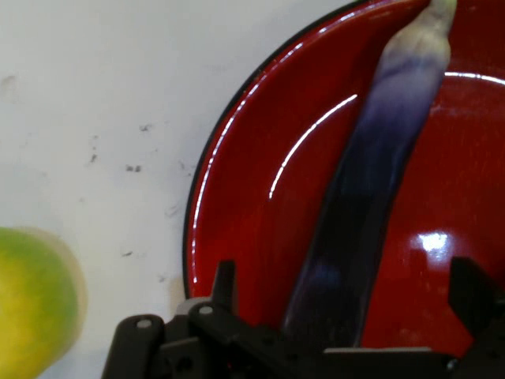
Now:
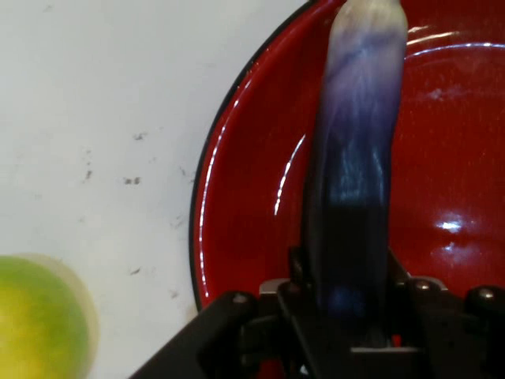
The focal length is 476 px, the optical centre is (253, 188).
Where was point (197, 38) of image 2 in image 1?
[207, 38]
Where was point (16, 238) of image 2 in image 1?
[17, 212]
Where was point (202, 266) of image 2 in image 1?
[193, 253]
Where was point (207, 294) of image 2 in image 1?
[195, 280]
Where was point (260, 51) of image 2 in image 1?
[265, 57]
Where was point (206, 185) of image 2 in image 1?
[203, 178]
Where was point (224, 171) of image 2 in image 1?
[221, 167]
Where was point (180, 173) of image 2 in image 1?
[179, 166]
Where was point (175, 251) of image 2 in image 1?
[168, 238]
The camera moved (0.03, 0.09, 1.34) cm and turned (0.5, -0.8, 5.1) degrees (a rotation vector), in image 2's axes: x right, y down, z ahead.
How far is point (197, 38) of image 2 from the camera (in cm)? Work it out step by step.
Same point in image 1: (207, 38)
Lens distortion: small
Without the rotation = (207, 38) rotated by (-0.5, 0.8, -5.1) degrees = (201, 47)
Shift in y = 47 − 38 = 9 px, too small to triangulate
Depth by eye ≈ 25.7 cm
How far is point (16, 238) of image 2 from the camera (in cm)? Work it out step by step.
Same point in image 1: (17, 212)
Lens distortion: small
Without the rotation = (17, 212) rotated by (-0.5, 0.8, -5.1) degrees = (28, 236)
Shift in x = 28 − 16 = 12 px
Pixels from centre = 28 − 253 = -225 px
Depth = (focal length × move right − pixels from centre × move ahead) / shift = (476 × 0.03 − (-225) × 1.34) / 12 = (14.28 − (-301.5)) / 12 = 315.78 / 12 = 26.3 cm
